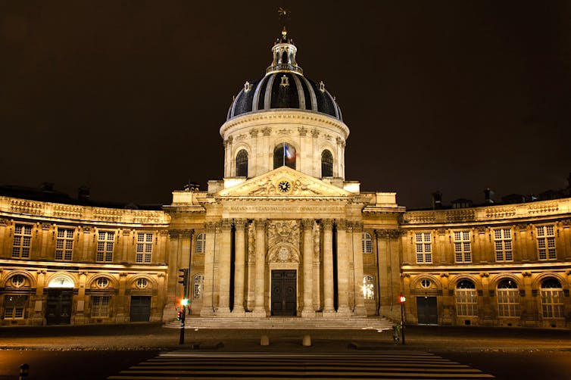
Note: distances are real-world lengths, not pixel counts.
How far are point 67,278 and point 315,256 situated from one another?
22708 mm

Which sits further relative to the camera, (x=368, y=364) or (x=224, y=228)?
(x=224, y=228)

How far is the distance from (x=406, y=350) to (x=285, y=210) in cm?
2144

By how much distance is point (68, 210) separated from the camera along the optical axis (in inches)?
1919

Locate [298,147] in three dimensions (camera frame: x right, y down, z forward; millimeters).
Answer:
(1297, -4112, 51688)

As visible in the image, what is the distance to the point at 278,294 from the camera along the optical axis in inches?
1747

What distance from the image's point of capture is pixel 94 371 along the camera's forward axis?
58.0 ft

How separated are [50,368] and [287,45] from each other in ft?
149

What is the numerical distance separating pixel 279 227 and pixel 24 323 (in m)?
22.9

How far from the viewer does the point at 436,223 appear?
50406 millimetres

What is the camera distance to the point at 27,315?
45.0 metres

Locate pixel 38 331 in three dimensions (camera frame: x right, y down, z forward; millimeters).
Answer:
(-17112, 9827, 36562)

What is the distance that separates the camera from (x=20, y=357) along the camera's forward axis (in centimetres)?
2114

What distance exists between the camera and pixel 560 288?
145 feet

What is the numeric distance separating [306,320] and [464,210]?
1934 centimetres

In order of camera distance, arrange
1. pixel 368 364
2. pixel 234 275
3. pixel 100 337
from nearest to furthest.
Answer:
1. pixel 368 364
2. pixel 100 337
3. pixel 234 275

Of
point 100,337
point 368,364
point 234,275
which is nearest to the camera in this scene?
point 368,364

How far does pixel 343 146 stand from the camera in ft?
183

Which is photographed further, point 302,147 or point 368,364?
point 302,147

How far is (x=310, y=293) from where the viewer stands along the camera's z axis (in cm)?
4262

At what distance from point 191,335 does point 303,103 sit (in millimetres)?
27552

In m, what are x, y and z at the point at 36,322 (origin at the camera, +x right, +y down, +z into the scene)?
(-21.26, 11.36, 45.16)
